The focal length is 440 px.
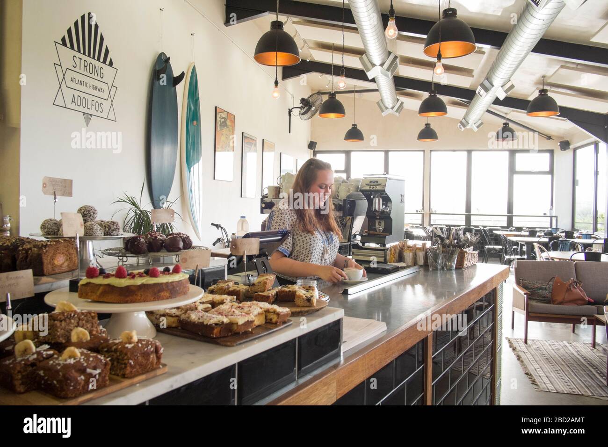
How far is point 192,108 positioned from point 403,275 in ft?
12.7

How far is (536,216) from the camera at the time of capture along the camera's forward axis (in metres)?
12.0

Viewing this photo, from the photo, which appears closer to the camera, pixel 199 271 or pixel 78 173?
pixel 199 271

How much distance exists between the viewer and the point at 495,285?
128 inches

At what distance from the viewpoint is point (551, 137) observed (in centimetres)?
1167

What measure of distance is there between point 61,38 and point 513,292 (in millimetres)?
5445

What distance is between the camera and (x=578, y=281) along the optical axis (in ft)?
16.4

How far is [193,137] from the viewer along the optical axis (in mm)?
5785

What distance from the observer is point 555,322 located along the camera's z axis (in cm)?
480

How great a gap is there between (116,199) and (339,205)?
2306mm

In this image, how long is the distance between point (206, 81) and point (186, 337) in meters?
5.81

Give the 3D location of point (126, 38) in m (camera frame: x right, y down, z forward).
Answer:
(-1.82, -1.90, 4.53)

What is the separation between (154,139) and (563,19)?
5046 mm

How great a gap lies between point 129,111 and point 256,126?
12.8 ft

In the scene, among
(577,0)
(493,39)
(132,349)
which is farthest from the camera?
(493,39)

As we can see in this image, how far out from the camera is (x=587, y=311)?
4.73 m

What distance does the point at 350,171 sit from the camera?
13.2m

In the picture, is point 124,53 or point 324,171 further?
point 124,53

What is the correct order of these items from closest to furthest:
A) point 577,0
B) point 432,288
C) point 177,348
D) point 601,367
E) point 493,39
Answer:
point 177,348 → point 432,288 → point 577,0 → point 601,367 → point 493,39

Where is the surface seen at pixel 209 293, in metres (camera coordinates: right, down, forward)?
(-0.32, 0.24, 1.52)

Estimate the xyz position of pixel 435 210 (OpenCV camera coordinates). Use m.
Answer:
(3.75, -0.37, 12.57)

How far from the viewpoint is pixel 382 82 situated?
7562mm

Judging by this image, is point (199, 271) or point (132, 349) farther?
point (199, 271)
